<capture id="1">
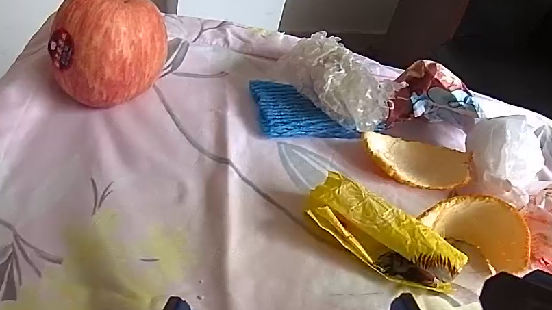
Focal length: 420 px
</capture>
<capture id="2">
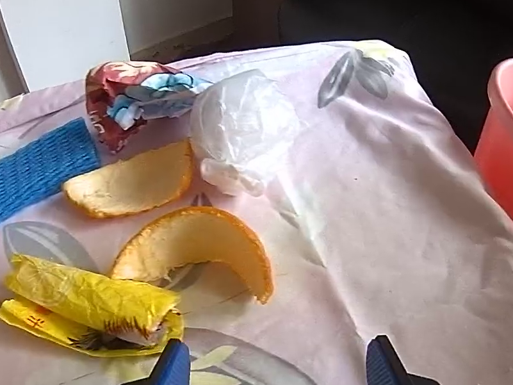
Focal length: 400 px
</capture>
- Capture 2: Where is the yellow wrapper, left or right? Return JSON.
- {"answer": "left"}
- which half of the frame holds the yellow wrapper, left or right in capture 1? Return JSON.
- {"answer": "right"}
